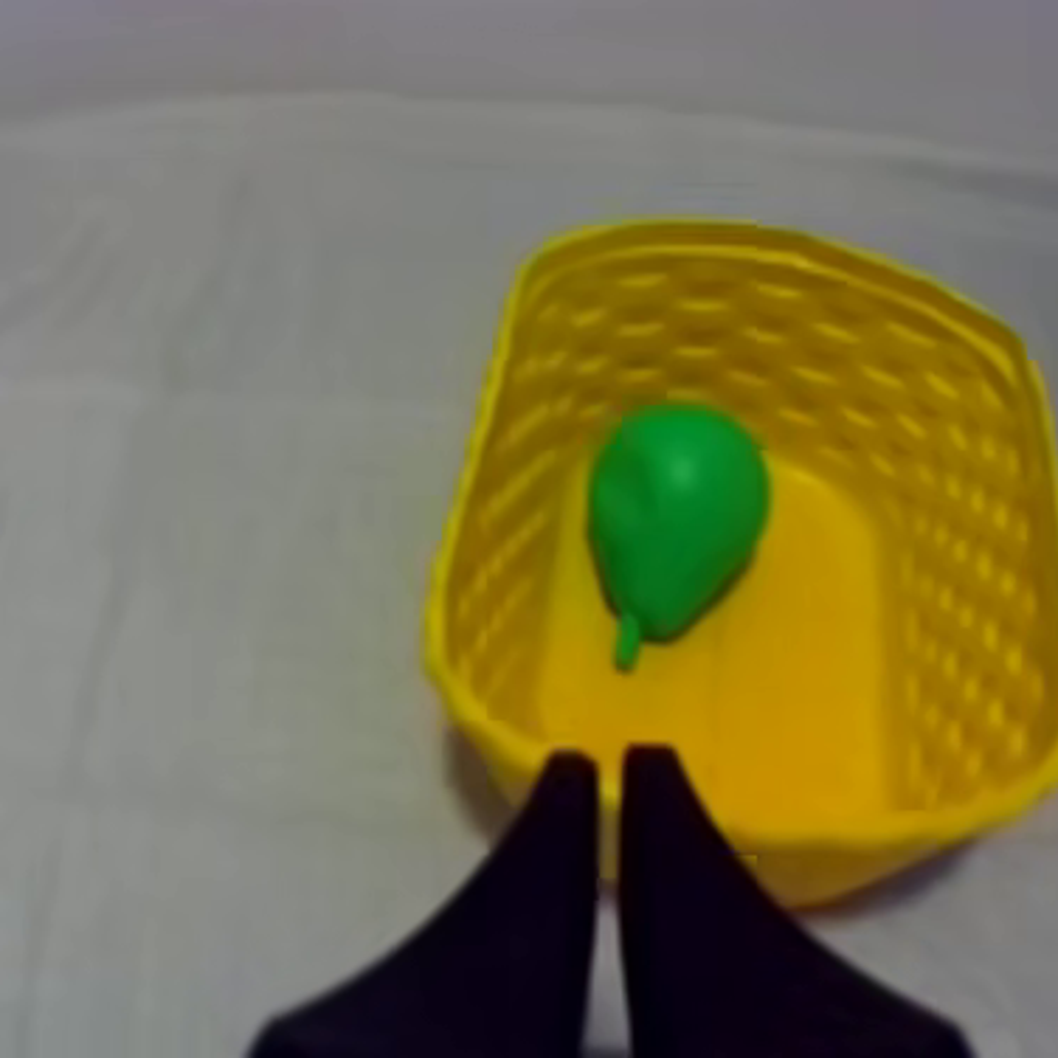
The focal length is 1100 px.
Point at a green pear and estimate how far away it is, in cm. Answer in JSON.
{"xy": [676, 507], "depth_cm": 35.3}
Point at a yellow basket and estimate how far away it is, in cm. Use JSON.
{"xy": [977, 575], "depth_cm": 35.8}
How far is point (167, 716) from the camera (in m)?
0.332
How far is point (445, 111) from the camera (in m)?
0.545
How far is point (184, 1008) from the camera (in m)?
0.278
